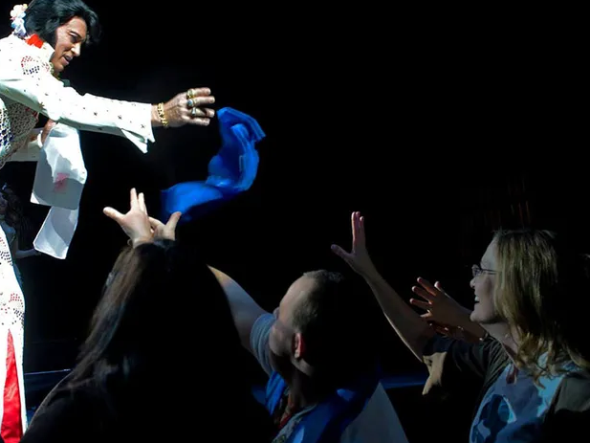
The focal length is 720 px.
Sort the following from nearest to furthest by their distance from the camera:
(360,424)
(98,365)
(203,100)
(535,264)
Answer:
(98,365), (360,424), (535,264), (203,100)

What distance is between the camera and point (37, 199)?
2.54 meters

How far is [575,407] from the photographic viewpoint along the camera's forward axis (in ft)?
5.05

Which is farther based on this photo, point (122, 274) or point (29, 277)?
point (29, 277)

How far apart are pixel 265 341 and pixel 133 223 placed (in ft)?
1.36

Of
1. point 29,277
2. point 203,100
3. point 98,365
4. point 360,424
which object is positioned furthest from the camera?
point 29,277

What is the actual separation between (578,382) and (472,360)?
1.08 ft

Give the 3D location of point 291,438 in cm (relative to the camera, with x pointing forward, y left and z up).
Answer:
(134, 1, -40)

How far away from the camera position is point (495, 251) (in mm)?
1757

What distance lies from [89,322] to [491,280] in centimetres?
101

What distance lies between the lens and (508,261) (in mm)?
1706

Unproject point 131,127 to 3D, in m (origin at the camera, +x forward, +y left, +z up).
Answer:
(2.32, 0.54, 0.31)

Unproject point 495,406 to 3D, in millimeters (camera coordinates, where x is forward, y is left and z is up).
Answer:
(1654, -442, -409)

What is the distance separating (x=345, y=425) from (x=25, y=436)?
1.86 ft

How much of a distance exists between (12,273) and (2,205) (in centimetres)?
491

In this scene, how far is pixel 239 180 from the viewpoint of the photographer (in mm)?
2643

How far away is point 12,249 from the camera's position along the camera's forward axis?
6901mm

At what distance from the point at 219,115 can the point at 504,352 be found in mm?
1372

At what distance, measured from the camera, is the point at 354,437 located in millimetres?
1304

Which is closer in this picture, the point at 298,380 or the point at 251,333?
the point at 298,380

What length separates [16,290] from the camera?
87.7 inches

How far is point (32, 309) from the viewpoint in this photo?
23.4ft

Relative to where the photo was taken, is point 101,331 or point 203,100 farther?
point 203,100
